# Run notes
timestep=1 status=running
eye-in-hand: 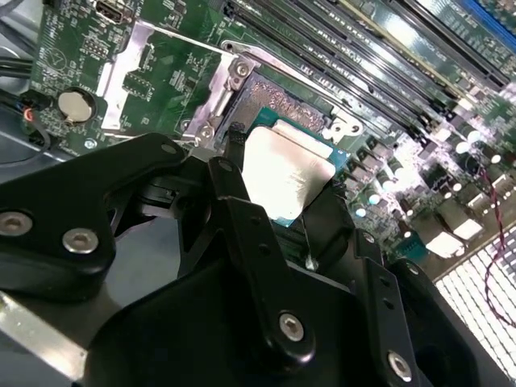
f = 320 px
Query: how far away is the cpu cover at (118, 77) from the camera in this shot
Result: 14.6 cm
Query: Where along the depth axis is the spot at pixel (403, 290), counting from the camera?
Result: 10.6 cm
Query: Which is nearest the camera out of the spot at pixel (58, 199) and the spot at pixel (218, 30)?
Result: the spot at pixel (58, 199)
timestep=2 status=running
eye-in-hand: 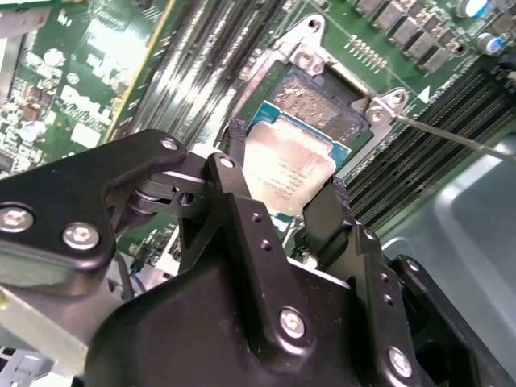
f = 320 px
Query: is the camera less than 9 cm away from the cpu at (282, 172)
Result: no
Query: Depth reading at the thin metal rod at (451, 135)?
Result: 12.7 cm
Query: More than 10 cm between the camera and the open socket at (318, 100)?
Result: yes
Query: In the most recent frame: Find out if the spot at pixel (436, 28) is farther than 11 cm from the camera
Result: yes
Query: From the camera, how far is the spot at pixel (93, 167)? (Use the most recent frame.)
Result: 7.9 cm
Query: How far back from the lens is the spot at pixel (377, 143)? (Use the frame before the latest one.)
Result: 20.8 cm
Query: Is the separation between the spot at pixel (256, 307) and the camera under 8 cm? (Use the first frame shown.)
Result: yes
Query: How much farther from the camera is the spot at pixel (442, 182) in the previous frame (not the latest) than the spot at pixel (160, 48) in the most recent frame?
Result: 8.6 cm
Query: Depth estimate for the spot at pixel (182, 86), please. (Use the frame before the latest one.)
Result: 19.5 cm
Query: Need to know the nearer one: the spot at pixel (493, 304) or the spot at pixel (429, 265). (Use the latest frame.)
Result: the spot at pixel (493, 304)
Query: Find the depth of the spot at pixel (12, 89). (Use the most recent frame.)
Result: 16.2 cm
